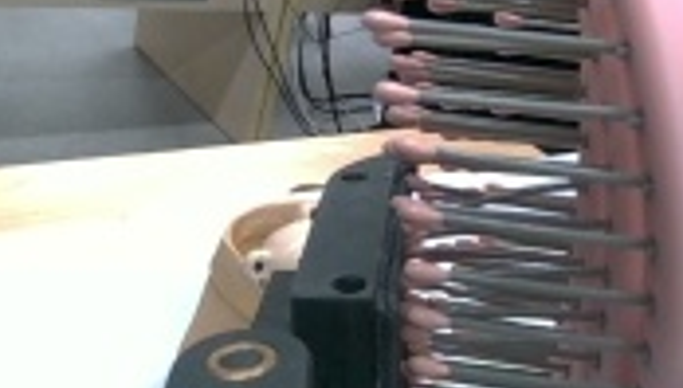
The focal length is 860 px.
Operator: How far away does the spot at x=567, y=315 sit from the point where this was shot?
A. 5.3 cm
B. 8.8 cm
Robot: B
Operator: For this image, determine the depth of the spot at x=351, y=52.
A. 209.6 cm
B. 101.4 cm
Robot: A
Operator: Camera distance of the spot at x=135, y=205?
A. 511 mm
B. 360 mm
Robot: A
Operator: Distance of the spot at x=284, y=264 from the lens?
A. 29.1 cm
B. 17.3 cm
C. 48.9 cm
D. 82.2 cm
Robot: A
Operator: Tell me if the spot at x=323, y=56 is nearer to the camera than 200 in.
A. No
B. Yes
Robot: B
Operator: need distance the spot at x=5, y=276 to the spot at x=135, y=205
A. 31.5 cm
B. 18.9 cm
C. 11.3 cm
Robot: C
